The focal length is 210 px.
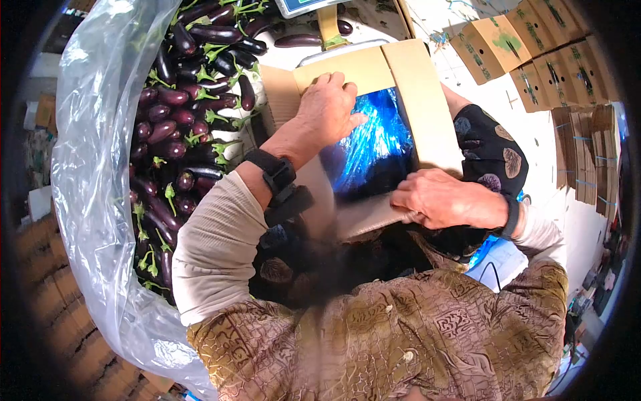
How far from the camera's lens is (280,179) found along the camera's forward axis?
0.734 ft

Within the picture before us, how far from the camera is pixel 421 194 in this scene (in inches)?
9.78

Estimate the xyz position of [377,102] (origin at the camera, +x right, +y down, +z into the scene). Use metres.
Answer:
(0.106, -0.166, 0.359)

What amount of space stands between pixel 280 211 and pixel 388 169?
0.836ft

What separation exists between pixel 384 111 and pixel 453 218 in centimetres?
24.0

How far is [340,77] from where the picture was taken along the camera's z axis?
28.9 cm

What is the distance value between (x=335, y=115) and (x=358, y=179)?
0.186m

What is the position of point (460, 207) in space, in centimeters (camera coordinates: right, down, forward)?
(17.7, 2.4, 21.7)

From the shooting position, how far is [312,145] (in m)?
0.241

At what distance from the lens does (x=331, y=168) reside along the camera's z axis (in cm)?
39.5

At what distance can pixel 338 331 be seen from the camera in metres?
0.233

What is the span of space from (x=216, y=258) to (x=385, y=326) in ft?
0.701

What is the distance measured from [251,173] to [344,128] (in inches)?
5.59

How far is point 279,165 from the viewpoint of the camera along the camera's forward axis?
21.8 centimetres

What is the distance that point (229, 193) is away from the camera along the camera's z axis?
0.648 ft

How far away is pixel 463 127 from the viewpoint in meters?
0.384

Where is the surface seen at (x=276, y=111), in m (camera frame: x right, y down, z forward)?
(-0.070, -0.120, 0.295)
